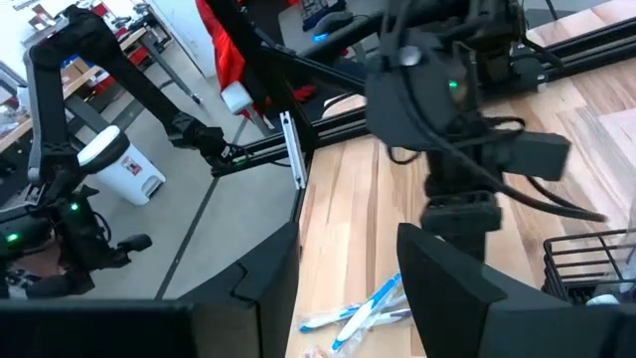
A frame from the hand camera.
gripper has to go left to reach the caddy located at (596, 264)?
No.

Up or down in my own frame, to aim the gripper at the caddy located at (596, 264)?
Move down.

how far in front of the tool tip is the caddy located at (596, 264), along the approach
I'd say 176 mm.

